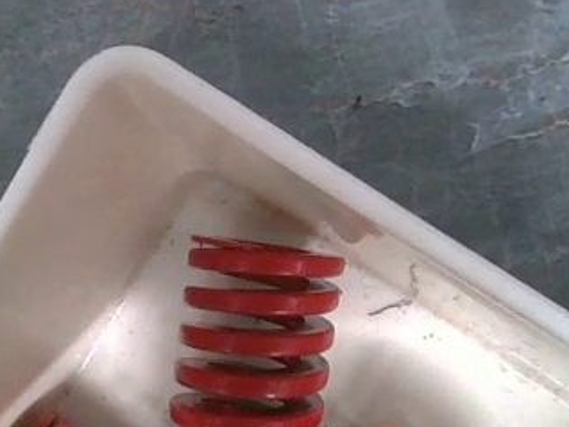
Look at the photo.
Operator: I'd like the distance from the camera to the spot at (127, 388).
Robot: 6.0 inches
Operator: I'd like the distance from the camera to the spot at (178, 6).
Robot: 6.2 inches
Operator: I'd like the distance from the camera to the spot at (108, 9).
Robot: 6.3 inches
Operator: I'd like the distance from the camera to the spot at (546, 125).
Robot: 6.0 inches
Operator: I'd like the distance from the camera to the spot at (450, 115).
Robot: 6.1 inches
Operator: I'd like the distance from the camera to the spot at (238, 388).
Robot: 4.7 inches
